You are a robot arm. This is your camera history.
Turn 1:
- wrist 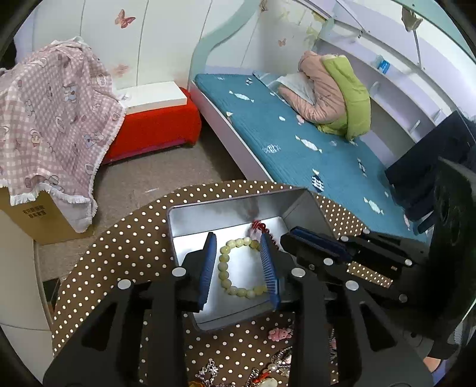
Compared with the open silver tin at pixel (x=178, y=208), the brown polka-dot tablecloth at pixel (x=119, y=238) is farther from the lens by 2.9 cm.
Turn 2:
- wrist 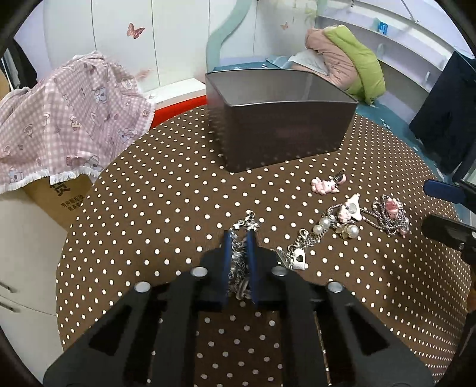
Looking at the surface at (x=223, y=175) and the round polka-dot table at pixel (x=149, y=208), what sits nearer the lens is the round polka-dot table at pixel (x=149, y=208).
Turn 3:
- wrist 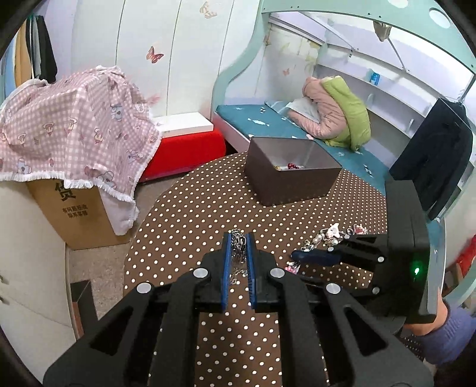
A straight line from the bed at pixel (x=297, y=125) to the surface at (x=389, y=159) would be 94.7 cm long.
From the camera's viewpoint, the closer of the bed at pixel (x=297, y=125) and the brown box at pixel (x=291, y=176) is the brown box.
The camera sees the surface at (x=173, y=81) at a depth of 111.4 cm.
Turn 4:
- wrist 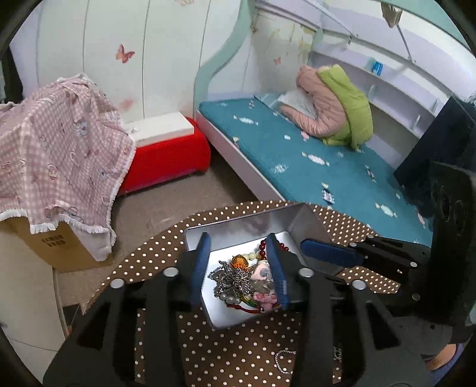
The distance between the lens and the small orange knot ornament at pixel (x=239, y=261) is 19.7 cm.
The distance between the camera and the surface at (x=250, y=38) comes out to 103.4 cm.
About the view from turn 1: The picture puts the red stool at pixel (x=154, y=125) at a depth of 93.2 cm.
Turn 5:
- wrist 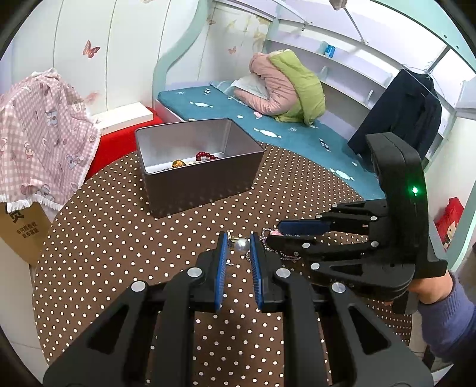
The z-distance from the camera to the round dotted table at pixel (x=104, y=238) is 16.0 cm.
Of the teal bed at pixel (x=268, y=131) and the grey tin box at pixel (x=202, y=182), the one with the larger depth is the teal bed.
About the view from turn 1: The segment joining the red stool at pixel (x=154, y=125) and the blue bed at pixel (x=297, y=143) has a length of 80.4 cm.
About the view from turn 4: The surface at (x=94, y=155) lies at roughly 69.0 cm from the camera.
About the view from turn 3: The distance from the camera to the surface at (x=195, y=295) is 6.6 cm.
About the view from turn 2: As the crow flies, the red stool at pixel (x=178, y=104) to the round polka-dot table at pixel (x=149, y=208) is 103.0 cm.
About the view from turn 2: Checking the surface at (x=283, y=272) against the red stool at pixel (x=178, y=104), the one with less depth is the surface at (x=283, y=272).
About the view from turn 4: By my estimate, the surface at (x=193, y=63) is 100.5 cm from the camera.
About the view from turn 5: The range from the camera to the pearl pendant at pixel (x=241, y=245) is 11.6 cm.
